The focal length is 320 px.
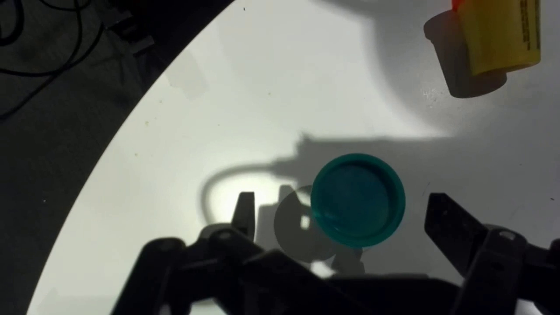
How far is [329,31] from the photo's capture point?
0.789ft

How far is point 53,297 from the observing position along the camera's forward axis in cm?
24.1

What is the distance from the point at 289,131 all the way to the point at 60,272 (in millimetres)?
203

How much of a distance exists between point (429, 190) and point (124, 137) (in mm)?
228

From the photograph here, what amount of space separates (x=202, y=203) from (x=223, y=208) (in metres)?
0.016

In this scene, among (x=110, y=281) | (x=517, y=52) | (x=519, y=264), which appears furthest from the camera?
(x=110, y=281)

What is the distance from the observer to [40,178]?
1.103 metres

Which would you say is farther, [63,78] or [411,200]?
[63,78]

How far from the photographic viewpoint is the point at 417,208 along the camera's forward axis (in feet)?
0.742

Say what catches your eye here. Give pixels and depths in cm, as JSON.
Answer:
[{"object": "teal-lidded tub", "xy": [357, 200], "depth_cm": 18.2}]

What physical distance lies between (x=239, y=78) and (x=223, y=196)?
0.089 m

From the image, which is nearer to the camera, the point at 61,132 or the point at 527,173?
the point at 527,173

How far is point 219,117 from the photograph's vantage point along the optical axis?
24.1cm

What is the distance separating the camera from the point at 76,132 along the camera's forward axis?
3.627 feet

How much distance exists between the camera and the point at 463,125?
0.749ft

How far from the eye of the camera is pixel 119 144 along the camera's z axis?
245 mm

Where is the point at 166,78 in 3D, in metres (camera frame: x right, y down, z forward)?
(-0.088, -0.062, 0.246)

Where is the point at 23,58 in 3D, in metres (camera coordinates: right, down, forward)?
(-0.906, -0.356, 1.130)
